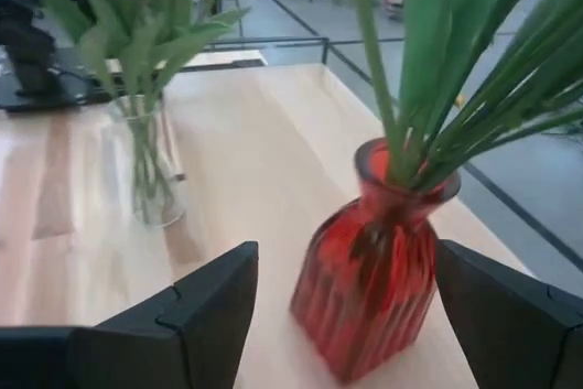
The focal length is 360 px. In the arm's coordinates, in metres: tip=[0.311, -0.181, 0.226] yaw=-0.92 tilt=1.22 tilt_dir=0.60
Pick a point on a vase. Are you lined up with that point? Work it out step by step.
Vase: at (139, 134)
Going straight down, the gripper lands at: (304, 381)
Error right in the picture ~ -0.165 m
Error up in the picture ~ 0.229 m
Picture right, in the arm's axes = (cos(yaw), sin(yaw)) = (cos(-0.92), sin(-0.92)) = (0.606, -0.796)
Picture up, in the arm's axes = (-sin(yaw), cos(yaw)) = (0.796, 0.606)
Move = error right * picture right + error up * picture up = -0.165 * (0.606, -0.796) + 0.229 * (0.796, 0.606) = (0.082, 0.270) m
New position = tip + move = (0.311, -0.181) + (0.082, 0.270) = (0.393, 0.089) m
Length of the move = sqrt(0.082**2 + 0.270**2) = 0.282 m
Lined up (within 0.02 m)? 0.282 >= 0.02, so no
